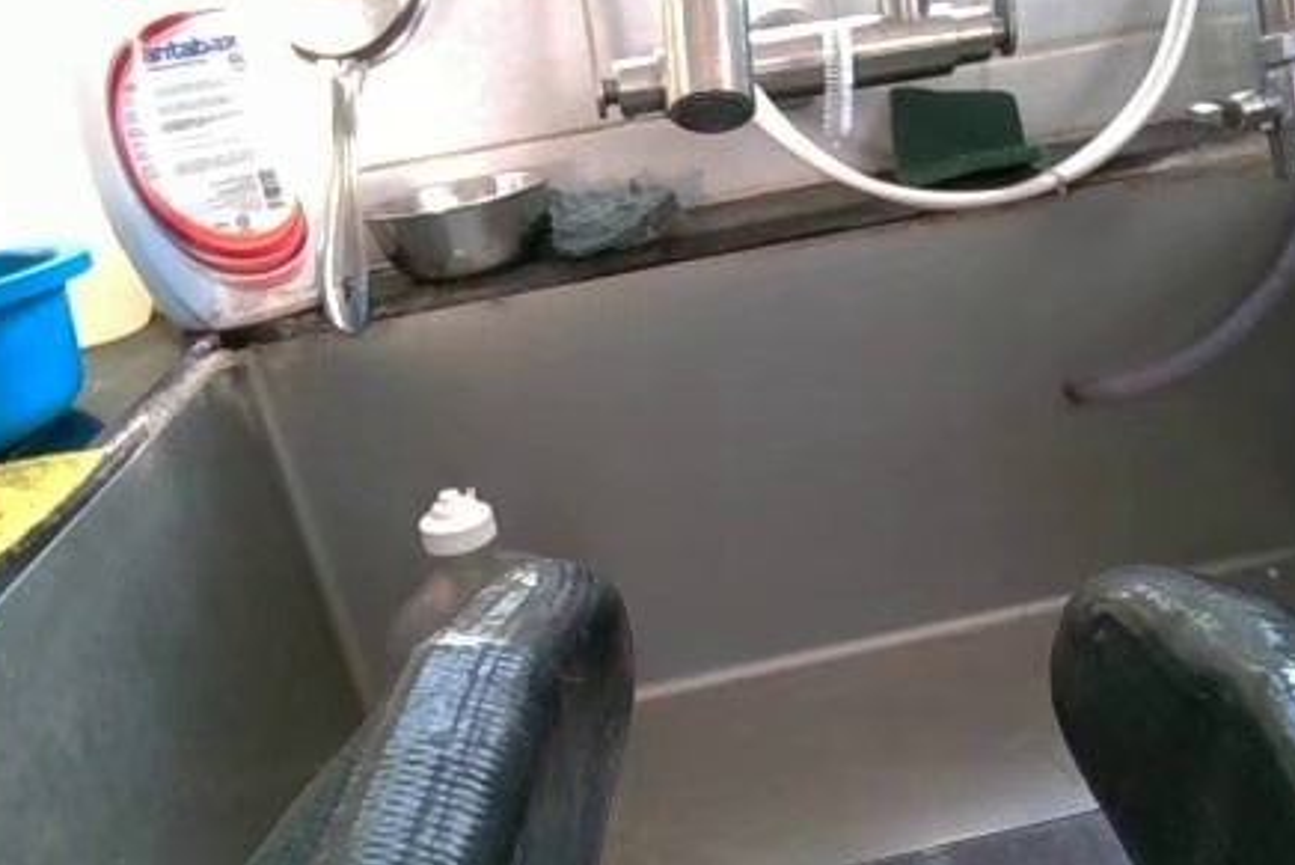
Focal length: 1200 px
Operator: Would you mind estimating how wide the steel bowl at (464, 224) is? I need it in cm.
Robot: 7.3 cm
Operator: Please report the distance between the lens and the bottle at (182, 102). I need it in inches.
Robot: 18.5 in
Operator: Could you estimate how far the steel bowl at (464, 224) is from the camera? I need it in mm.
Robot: 509 mm
